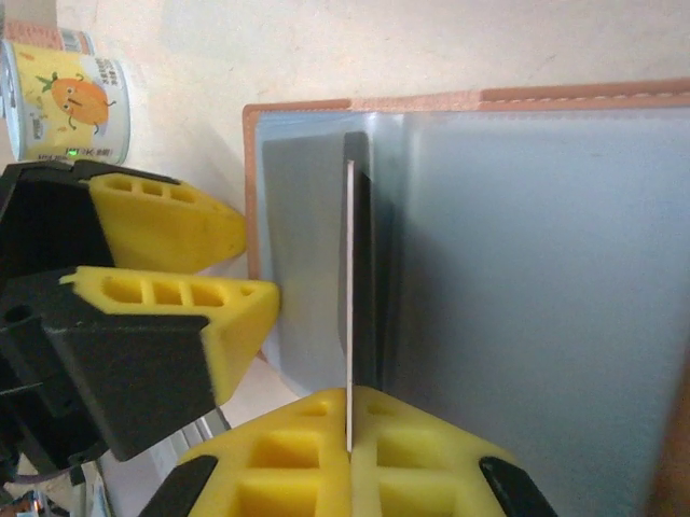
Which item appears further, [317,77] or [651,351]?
[317,77]

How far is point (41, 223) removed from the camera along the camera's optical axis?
15.0 cm

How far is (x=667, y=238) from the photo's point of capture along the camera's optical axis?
0.07 metres

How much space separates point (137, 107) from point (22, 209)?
6.34 inches

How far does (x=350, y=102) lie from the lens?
0.12 m

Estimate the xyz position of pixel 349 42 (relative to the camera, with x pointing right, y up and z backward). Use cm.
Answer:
(0.2, 6.3, -12.3)

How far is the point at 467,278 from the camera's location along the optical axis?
3.90 inches

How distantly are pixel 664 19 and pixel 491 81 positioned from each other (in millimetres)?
31

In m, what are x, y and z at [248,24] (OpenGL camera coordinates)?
(-0.037, 0.091, -0.163)

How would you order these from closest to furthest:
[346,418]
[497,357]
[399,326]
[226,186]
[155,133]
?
1. [346,418]
2. [497,357]
3. [399,326]
4. [226,186]
5. [155,133]

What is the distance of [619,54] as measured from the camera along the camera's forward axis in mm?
74

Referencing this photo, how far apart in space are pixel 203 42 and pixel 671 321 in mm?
203

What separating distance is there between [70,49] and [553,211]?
1.242ft

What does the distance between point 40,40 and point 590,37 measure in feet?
1.25

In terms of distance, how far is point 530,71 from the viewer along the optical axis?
85 millimetres

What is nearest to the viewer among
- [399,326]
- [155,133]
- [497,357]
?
[497,357]

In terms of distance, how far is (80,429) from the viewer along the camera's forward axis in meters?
0.13

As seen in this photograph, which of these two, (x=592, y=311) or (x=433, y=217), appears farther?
(x=433, y=217)

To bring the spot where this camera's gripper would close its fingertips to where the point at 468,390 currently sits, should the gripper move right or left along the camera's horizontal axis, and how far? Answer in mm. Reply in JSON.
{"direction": "right", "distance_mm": 29}

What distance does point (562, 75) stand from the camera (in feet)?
0.27

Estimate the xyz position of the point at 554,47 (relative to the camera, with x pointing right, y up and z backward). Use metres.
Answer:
(0.041, 0.041, -0.081)

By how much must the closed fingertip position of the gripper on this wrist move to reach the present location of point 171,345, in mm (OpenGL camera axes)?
(-47, 10, -20)

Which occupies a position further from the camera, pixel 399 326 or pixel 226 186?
pixel 226 186

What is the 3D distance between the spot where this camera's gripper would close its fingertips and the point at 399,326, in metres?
0.03

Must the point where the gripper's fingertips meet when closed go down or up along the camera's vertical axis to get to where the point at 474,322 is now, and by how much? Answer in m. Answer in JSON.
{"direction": "up", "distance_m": 0.019}

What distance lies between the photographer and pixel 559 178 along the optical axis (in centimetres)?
8.0

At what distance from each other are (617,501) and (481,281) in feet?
0.16
